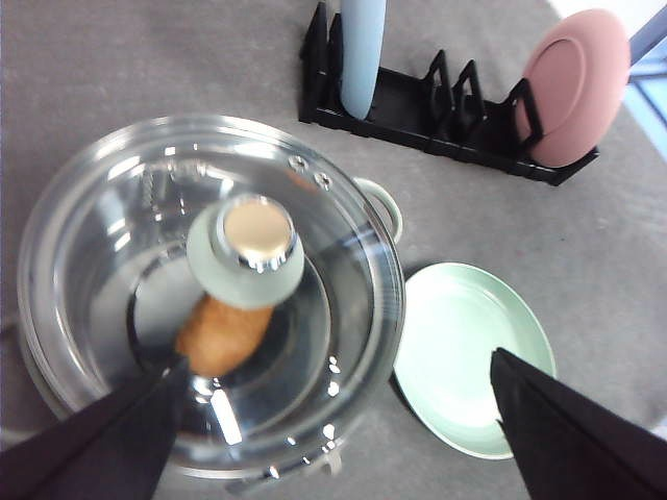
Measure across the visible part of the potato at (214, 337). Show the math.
True size: about 5.6 cm
Edges: (180, 331), (258, 346)
Size in pixels = sqrt((258 - 180)^2 + (346 - 331)^2) = 79 px
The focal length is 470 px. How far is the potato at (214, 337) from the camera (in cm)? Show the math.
Depth = focal length * true size / size in pixels = 470 * 5.6 / 79 = 33.3 cm
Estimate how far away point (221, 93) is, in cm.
55.7
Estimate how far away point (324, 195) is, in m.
0.372
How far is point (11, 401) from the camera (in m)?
0.352
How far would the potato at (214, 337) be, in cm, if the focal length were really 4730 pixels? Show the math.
Depth = focal length * true size / size in pixels = 4730 * 5.6 / 79 = 335.3 cm
